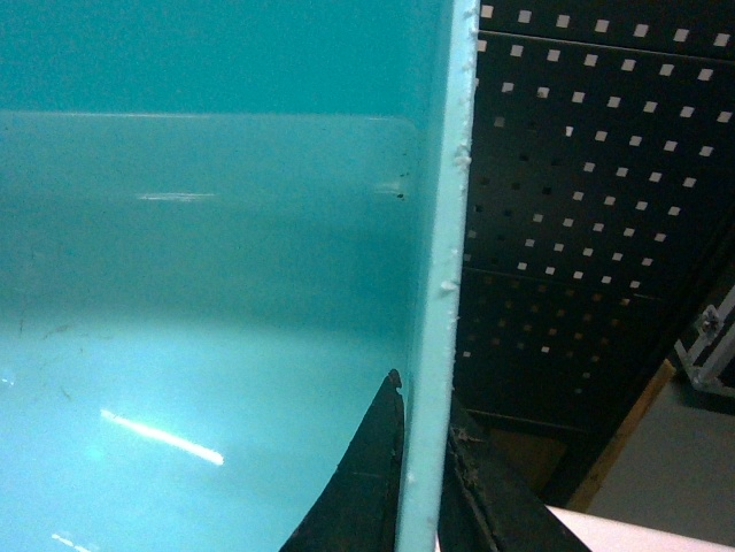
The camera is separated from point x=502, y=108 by 49.9 centimeters.
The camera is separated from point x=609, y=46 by 47.0 centimeters.
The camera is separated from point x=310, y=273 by 16.2 centimeters.
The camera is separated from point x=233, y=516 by 14.5 centimeters.
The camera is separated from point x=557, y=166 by 54.9 centimeters.
